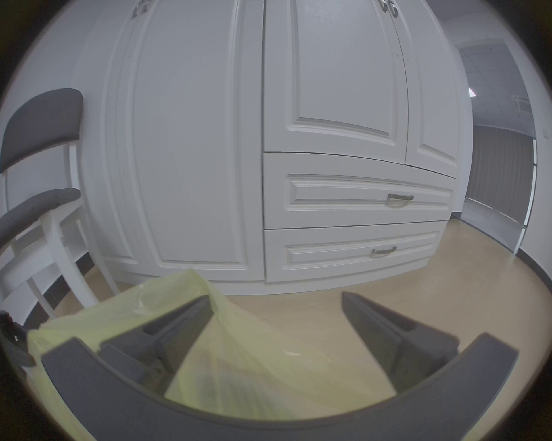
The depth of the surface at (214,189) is 0.325 m.
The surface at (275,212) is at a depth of 0.357 m.
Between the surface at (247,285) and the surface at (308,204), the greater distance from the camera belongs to the surface at (247,285).
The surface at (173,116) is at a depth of 0.249 m.
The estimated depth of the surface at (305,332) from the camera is 0.356 m.
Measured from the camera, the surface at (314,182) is 0.335 m away.
